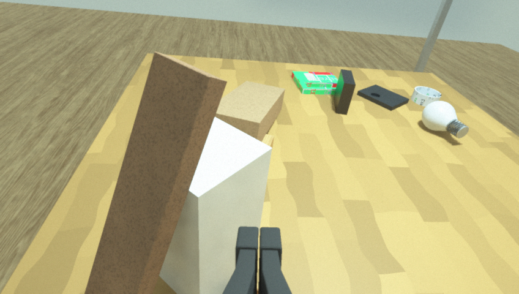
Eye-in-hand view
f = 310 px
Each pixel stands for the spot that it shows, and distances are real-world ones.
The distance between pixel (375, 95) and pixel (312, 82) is 0.146 metres.
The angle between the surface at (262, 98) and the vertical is 79°.
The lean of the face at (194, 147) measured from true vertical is 0°.
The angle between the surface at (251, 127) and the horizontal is 79°.
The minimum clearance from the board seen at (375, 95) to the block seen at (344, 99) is 0.048 metres.
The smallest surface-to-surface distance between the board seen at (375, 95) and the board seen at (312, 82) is 0.030 metres.
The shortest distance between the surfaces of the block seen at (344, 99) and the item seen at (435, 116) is 0.140 metres.
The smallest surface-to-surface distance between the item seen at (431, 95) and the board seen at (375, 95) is 0.020 metres.
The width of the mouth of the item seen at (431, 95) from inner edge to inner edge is 0.052 metres.
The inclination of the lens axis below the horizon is 35°.
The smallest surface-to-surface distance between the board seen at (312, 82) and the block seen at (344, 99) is 0.014 metres.
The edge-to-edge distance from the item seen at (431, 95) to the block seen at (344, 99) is 0.169 metres.
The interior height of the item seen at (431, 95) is 0.020 metres.
